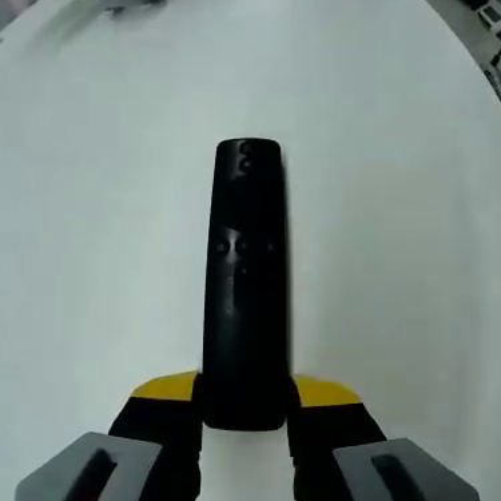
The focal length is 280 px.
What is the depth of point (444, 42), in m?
0.246
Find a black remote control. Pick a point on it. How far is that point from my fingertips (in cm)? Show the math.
Where the fingertips would meet: pixel (244, 341), depth ≈ 12.4 cm
Black remote control: pixel (245, 381), depth ≈ 10.6 cm
Ahead = object depth - fingertip depth = 10.6 - 12.4 = -1.8 cm
Right of the fingertips ≈ 0.1 cm
Down from the fingertips ≈ 1.1 cm
Distance = sqrt(ahead^2 + right^2 + down^2) = sqrt((-1.8)^2 + 0.1^2 + 1.1^2) = 2.1 cm
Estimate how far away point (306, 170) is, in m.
0.169
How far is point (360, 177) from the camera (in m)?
0.166
